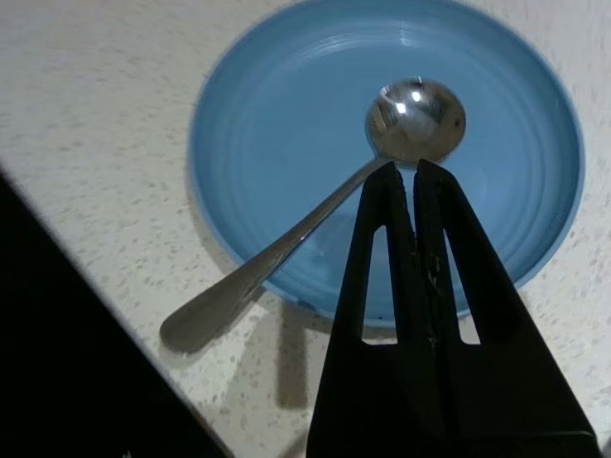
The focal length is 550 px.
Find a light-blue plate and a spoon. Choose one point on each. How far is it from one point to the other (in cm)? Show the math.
Light-blue plate: pixel (299, 77), depth ≈ 30.4 cm
Spoon: pixel (416, 121), depth ≈ 28.8 cm
Gap across the image ≈ 6.9 cm
Depth gap = 30.4 - 28.8 = 1.6 cm
Distance = √(gap across the image² + depth gap²) = √(6.9² + 1.6²) = 7.1 cm
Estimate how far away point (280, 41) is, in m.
0.298
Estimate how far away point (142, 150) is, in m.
0.289
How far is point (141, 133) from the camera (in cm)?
29.3
